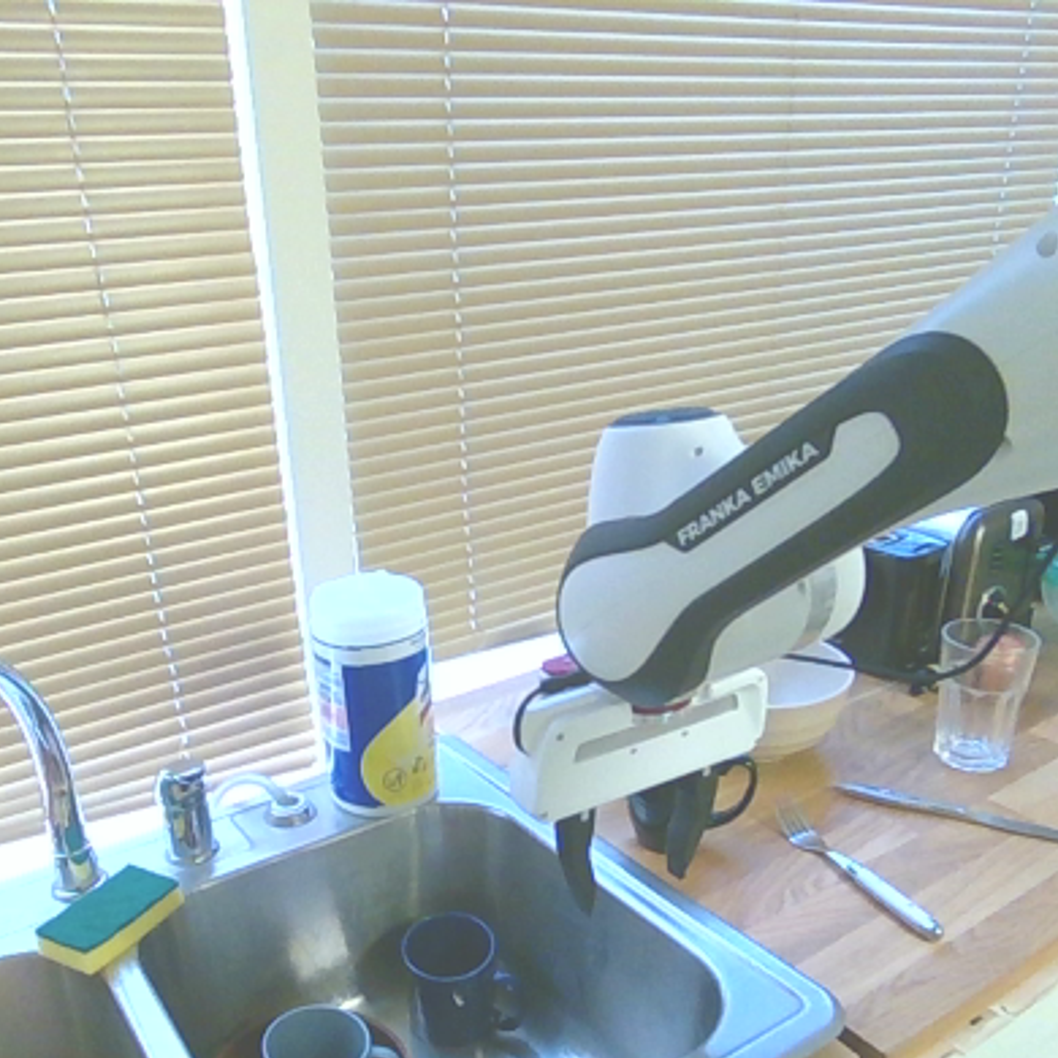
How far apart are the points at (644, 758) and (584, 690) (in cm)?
7.0
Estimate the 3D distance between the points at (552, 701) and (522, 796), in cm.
6.6
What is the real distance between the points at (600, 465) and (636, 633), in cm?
15.6
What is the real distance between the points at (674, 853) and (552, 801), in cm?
16.0
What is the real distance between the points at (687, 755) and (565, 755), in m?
0.107
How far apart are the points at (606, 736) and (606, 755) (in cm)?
1.3
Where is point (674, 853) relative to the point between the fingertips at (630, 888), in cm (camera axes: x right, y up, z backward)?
3.5, 2.4, -1.2
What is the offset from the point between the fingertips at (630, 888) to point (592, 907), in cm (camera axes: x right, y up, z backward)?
-3.3, -0.7, 3.0
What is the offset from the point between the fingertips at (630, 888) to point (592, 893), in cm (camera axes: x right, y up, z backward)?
-3.3, 0.4, 3.5
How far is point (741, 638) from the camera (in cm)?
53.9
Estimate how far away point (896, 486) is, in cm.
41.7
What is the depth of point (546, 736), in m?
0.669
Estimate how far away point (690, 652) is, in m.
0.514
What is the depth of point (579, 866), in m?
0.738
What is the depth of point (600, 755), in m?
0.697
